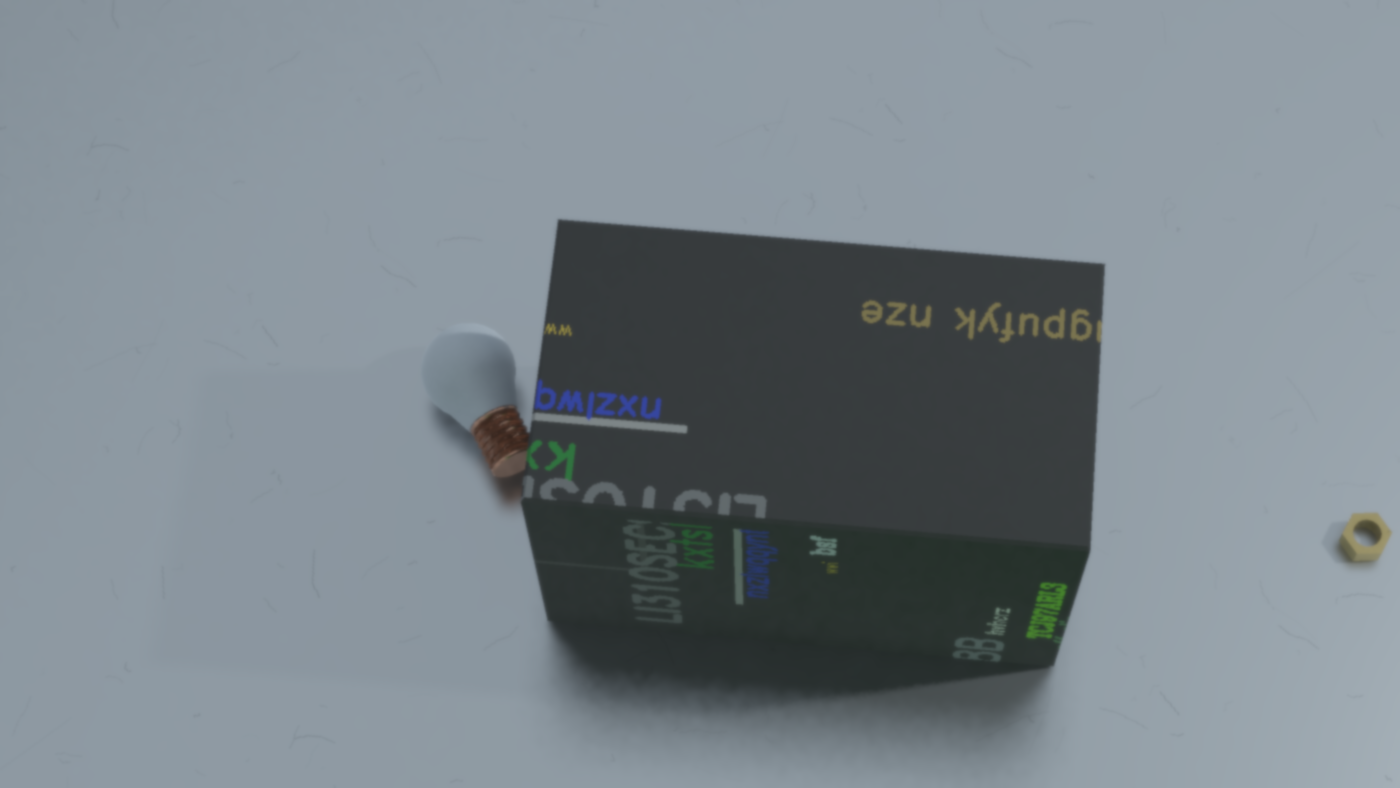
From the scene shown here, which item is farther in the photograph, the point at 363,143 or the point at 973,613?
the point at 363,143

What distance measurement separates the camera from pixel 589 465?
1.860ft

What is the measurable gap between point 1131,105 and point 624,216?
12.4 centimetres

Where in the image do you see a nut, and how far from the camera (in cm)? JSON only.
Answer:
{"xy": [1375, 527], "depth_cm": 63.8}

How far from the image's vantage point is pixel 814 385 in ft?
1.88

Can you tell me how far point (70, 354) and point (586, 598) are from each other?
141 mm

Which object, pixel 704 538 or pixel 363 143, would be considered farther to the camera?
pixel 363 143

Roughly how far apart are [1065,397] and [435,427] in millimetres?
158

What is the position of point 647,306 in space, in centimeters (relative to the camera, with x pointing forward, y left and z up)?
(58.0, 1.1, 1.8)

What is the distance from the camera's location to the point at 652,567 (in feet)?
1.95

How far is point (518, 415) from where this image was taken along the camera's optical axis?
2.114ft

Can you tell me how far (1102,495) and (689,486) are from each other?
0.12m

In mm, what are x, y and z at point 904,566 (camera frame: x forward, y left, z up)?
(578, -41, -35)

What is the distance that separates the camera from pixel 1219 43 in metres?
0.69

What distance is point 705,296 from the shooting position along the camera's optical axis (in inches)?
22.86

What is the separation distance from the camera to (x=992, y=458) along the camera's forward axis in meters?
0.57

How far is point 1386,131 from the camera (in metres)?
0.68

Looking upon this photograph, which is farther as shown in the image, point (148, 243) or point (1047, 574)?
point (148, 243)
